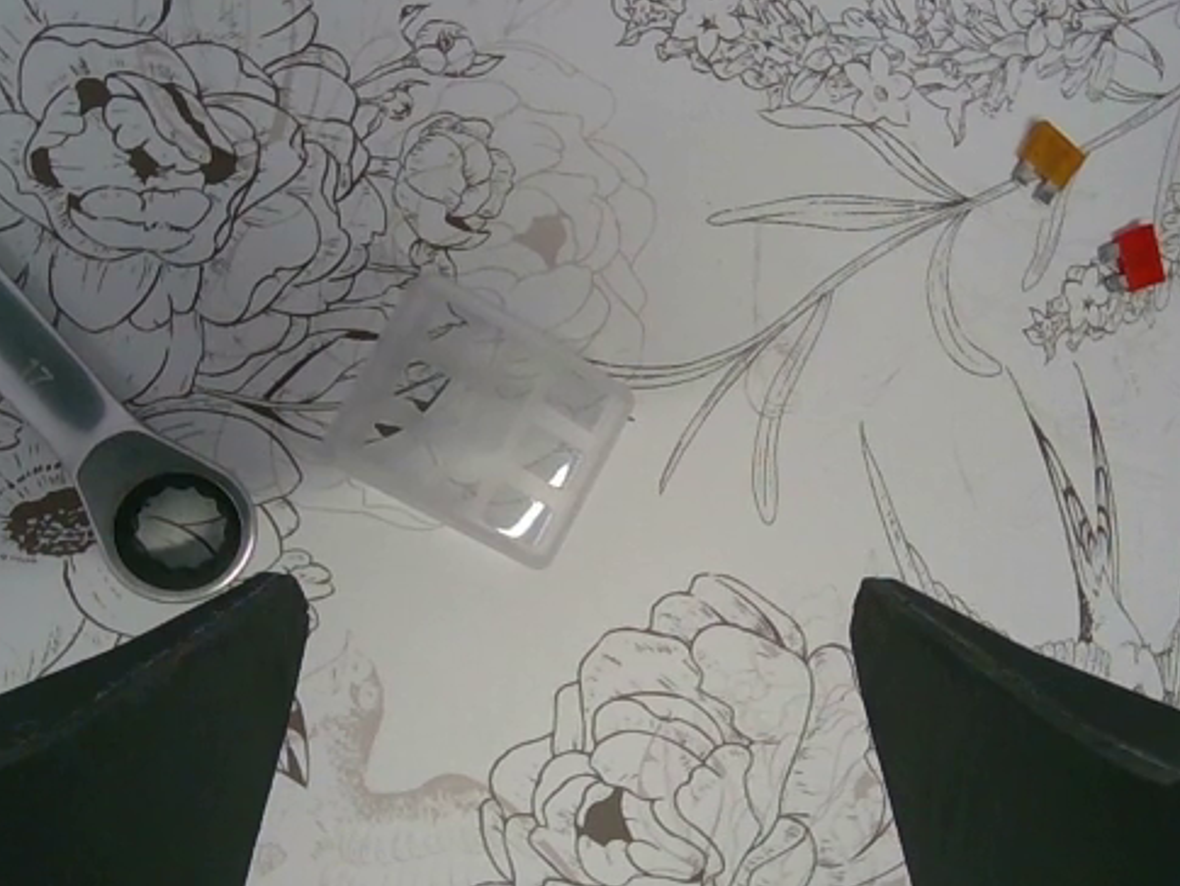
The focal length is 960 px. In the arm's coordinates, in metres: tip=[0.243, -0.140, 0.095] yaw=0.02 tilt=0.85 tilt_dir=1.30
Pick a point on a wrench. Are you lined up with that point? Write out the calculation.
Wrench: at (25, 356)
Where the gripper would land if lowered vertically: (446, 528)
Offset right in the image ≈ -0.090 m
Offset up in the image ≈ 0.042 m
Image right, in the arm's axes = (cos(yaw), sin(yaw)) = (cos(0.02), sin(0.02)) = (1.000, 0.020)
Image up, in the arm's axes = (-sin(yaw), cos(yaw)) = (-0.020, 1.000)
Move = offset right · image right + offset up · image up = -0.090 · (1.000, 0.020) + 0.042 · (-0.020, 1.000) = (-0.091, 0.040) m
Target = tip + move = (0.243, -0.140) + (-0.091, 0.040) = (0.152, -0.100) m
Distance to move = √((-0.091)² + 0.040²) = 0.099 m
Lined up (within 0.02 m)? 0.099 ≥ 0.02, so no
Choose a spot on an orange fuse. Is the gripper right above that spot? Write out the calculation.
Orange fuse: at (1049, 152)
Where the gripper would land if lowered vertically: (446, 528)
Offset right in the image ≈ 0.180 m
Offset up in the image ≈ 0.105 m
Image right, in the arm's axes = (cos(yaw), sin(yaw)) = (cos(0.02), sin(0.02)) = (1.000, 0.020)
Image up, in the arm's axes = (-sin(yaw), cos(yaw)) = (-0.020, 1.000)
Move = offset right · image right + offset up · image up = 0.180 · (1.000, 0.020) + 0.105 · (-0.020, 1.000) = (0.178, 0.109) m
Target = tip + move = (0.243, -0.140) + (0.178, 0.109) = (0.421, -0.031) m
Distance to move = √(0.178² + 0.109²) = 0.209 m
Lined up (within 0.02 m)? 0.209 ≥ 0.02, so no
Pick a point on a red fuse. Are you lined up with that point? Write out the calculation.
Red fuse: at (1134, 256)
Where the gripper would land if lowered vertically: (446, 528)
Offset right in the image ≈ 0.216 m
Offset up in the image ≈ 0.077 m
Image right, in the arm's axes = (cos(yaw), sin(yaw)) = (cos(0.02), sin(0.02)) = (1.000, 0.020)
Image up, in the arm's axes = (-sin(yaw), cos(yaw)) = (-0.020, 1.000)
Move = offset right · image right + offset up · image up = 0.216 · (1.000, 0.020) + 0.077 · (-0.020, 1.000) = (0.214, 0.081) m
Target = tip + move = (0.243, -0.140) + (0.214, 0.081) = (0.457, -0.059) m
Distance to move = √(0.214² + 0.081²) = 0.229 m
Lined up (within 0.02 m)? 0.229 ≥ 0.02, so no
